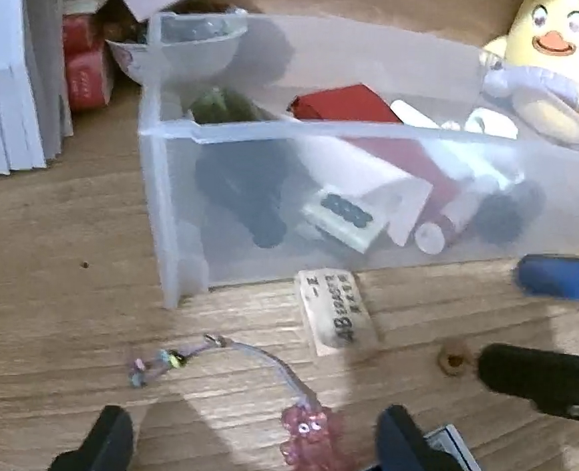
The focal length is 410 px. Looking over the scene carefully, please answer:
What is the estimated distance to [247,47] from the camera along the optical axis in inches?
9.63

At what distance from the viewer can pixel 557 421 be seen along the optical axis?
5.41 inches

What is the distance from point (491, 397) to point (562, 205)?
108 millimetres

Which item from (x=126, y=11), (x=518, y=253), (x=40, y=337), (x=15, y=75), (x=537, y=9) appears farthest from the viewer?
(x=537, y=9)

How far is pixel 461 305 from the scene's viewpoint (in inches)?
7.06

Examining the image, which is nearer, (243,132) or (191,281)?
(243,132)

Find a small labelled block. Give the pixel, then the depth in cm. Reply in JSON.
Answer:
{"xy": [338, 319], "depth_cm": 15.0}

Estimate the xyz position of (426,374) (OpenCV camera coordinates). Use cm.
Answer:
(5.5, 5.3, 14.9)

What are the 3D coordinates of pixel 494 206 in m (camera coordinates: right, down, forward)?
(0.092, -0.016, 0.168)

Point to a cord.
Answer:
(312, 443)

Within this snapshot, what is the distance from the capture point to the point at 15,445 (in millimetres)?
104

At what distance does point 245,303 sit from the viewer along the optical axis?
6.46 inches

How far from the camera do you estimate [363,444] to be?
0.125m

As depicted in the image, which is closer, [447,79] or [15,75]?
[15,75]

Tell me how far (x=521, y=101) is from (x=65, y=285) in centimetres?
31.8

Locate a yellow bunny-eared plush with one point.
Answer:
(569, 55)

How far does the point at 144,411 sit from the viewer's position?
0.406 ft

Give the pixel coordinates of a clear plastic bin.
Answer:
(188, 196)

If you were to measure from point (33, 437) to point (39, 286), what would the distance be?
71 mm

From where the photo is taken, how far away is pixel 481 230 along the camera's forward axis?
18.0 centimetres

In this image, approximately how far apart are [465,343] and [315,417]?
0.078 m
